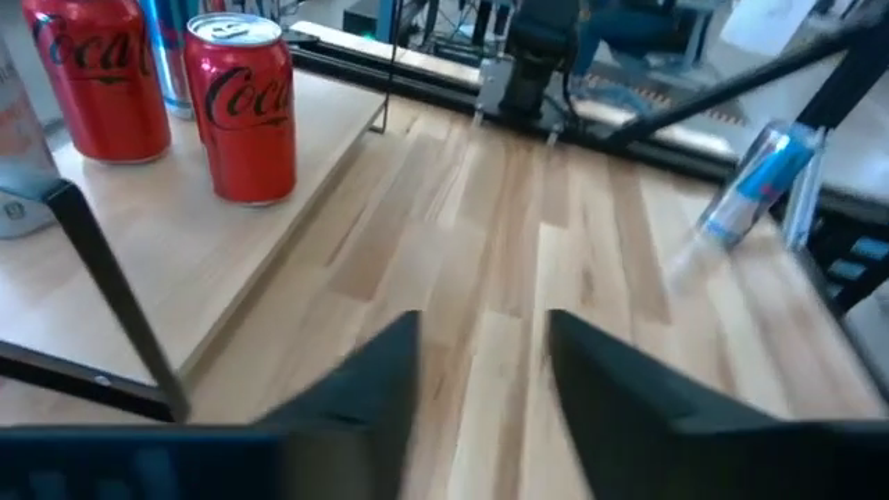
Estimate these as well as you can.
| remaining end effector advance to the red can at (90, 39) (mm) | 214 |
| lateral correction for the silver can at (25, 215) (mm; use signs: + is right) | -270 |
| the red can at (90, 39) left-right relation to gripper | left |
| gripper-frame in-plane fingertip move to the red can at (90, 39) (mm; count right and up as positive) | [-236, 87] |
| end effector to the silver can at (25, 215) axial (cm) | 17 |
